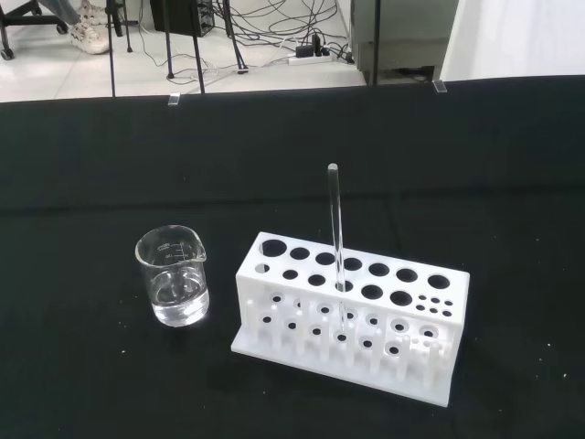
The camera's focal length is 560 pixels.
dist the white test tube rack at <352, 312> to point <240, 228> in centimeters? 24.8
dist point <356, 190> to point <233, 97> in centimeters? 36.0
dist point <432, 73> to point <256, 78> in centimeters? 82.3
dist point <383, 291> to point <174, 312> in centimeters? 23.3
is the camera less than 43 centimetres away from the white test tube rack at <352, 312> no
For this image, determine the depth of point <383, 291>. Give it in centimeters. 54.5
